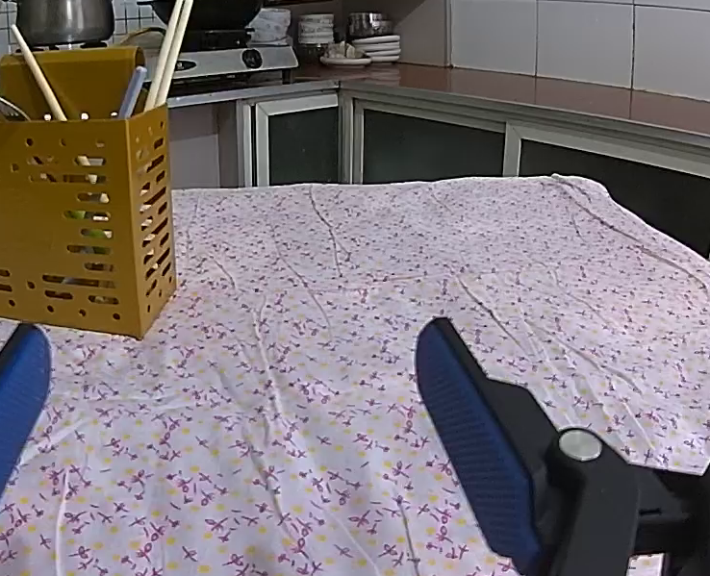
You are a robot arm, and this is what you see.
Input: Next, the distance between the yellow holder located at (50, 209) and the tablecloth located at (323, 497). Use inches.
Output: 8.7 inches
Input: how far the point at (225, 517) from the point at (481, 27)
Use inches.
Output: 74.5 inches
Input: How far apart are the point at (265, 221) and the point at (152, 437) in real space, point to point in inches?
Output: 11.6 inches
Input: i need the depth for the tablecloth located at (323, 497)
Use inches.
Output: 9.3 inches
